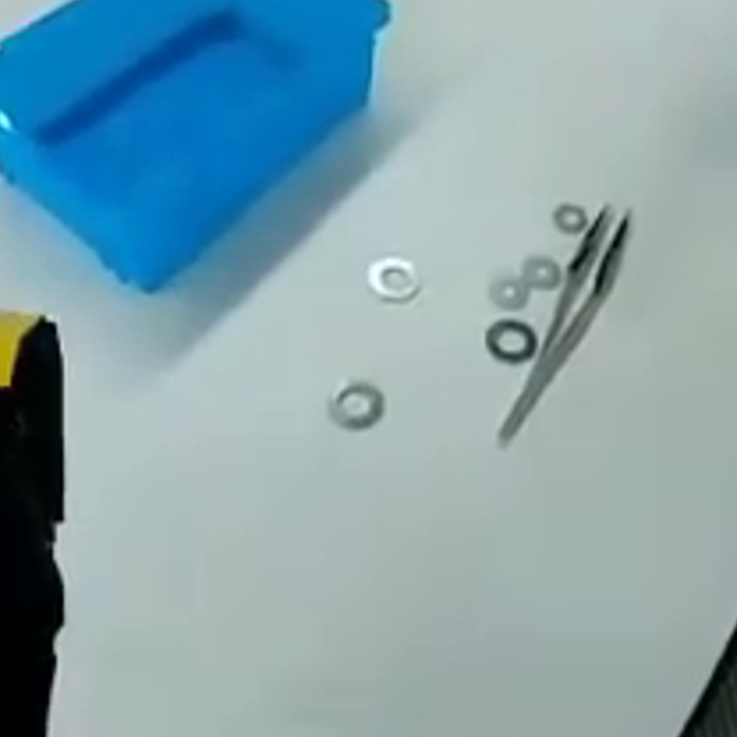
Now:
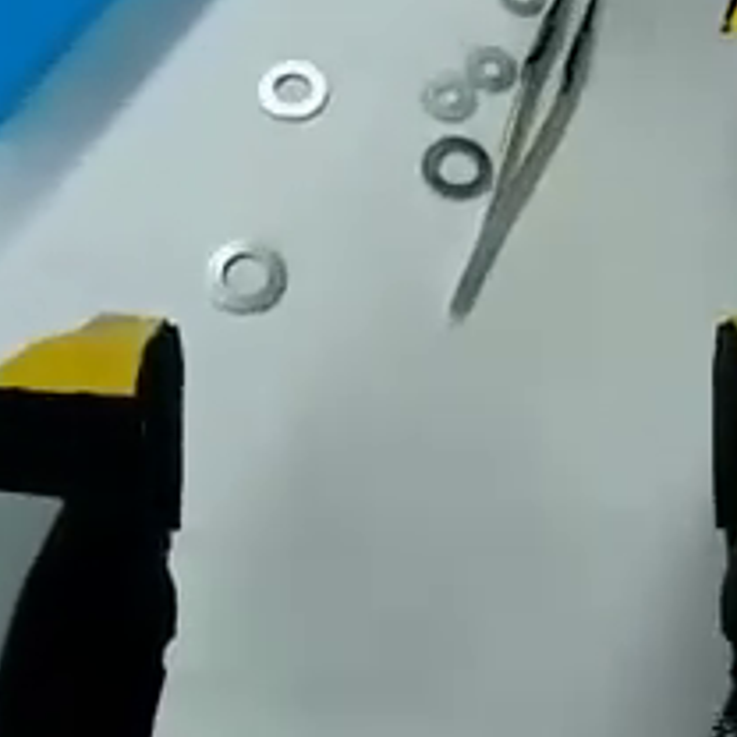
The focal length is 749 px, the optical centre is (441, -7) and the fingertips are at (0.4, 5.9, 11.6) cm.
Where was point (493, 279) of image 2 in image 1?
[535, 415]
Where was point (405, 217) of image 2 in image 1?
[472, 374]
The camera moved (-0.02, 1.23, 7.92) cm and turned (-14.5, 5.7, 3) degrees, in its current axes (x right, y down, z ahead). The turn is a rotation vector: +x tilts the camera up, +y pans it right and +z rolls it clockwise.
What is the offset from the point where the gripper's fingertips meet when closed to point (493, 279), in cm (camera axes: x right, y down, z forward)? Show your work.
Match in image 1: (535, 415)
Lens distortion: too large to triangulate
Estimated depth ≈ 17.7 cm
Right of the camera ≈ 1.3 cm
Down from the camera ≈ 7.1 cm
From the fingertips = (right, down, depth) − fingertips = (1.3, 7.1, 17.7) − (0.4, 5.9, 11.6) = (0.9, 1.2, 6.1) cm
Between the fingers? no
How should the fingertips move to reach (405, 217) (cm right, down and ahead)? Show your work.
Match in image 1: (472, 374)
Lens distortion: too large to triangulate
Estimated depth ≈ 18.6 cm
Right of the camera ≈ -0.9 cm
Down from the camera ≈ 5.8 cm
From the fingertips = (right, down, depth) − fingertips = (-0.9, 5.8, 18.6) − (0.4, 5.9, 11.6) = (-1.3, -0.1, 7.0) cm
Between the fingers? no
